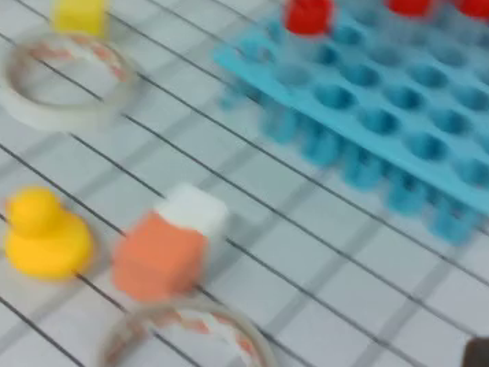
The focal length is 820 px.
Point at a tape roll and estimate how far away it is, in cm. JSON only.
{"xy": [37, 114], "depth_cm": 52.2}
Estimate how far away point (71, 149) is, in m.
0.516
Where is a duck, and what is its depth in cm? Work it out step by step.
Location: (47, 244)
Edge pixels: (47, 278), (51, 192)
Apparent span = √((51 − 47)² + (278 − 192)²) = 86 px
Real span ≈ 4.5 cm
Distance from the camera = focal length × real span ÷ apparent span = 820 × 4.5 ÷ 86 = 42.9 cm
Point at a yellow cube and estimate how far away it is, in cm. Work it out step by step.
Location: (80, 4)
Edge pixels: (54, 6), (106, 12)
Apparent span = √((106 − 54)² + (12 − 6)²) = 52 px
Real span ≈ 3.6 cm
Distance from the camera = focal length × real span ÷ apparent span = 820 × 3.6 ÷ 52 = 56.8 cm
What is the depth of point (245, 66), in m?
0.524
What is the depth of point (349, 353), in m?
0.426
